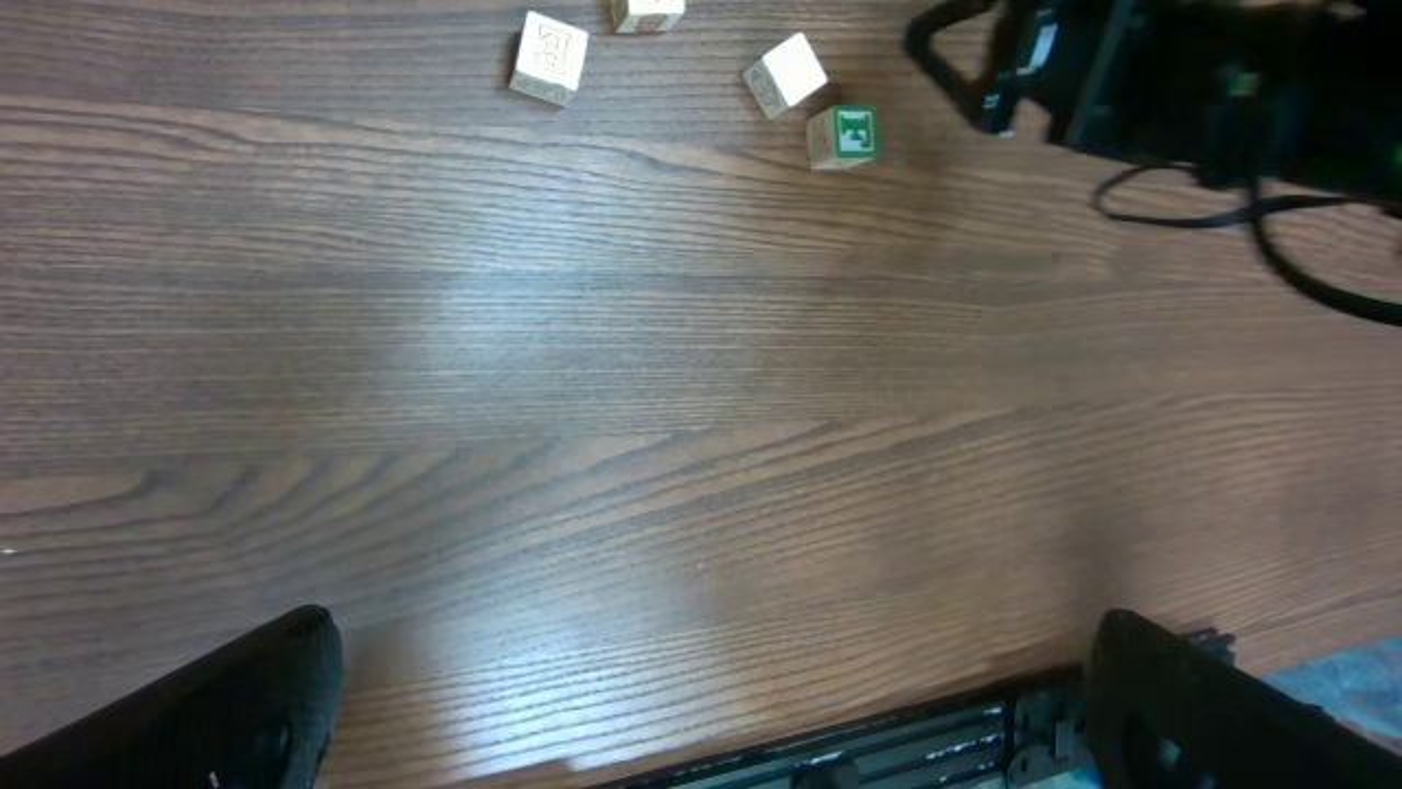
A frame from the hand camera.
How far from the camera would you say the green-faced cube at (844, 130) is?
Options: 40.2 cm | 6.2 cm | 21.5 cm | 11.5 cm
40.2 cm
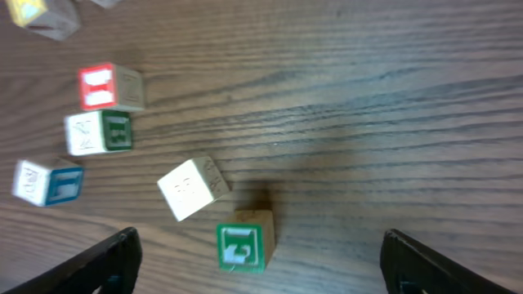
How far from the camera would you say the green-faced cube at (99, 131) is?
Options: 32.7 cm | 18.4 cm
18.4 cm
